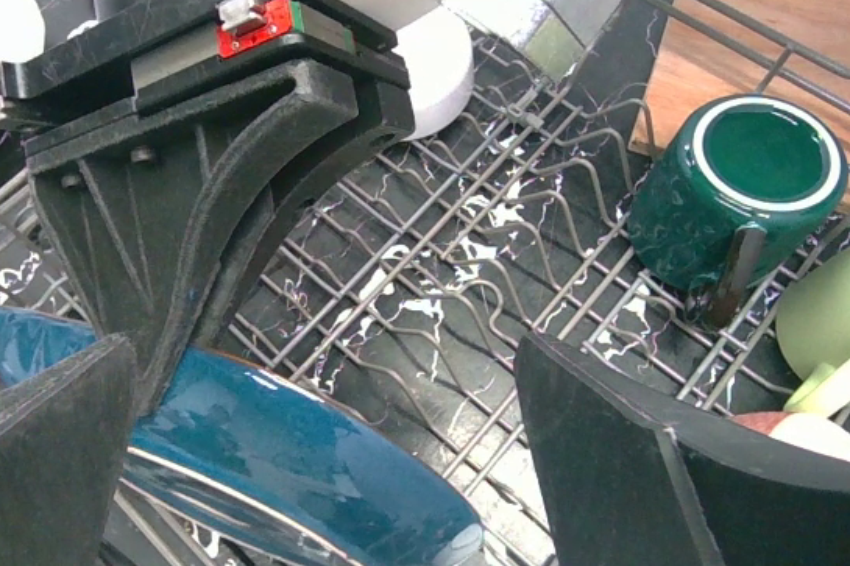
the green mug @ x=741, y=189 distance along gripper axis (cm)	15
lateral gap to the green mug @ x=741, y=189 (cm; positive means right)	20
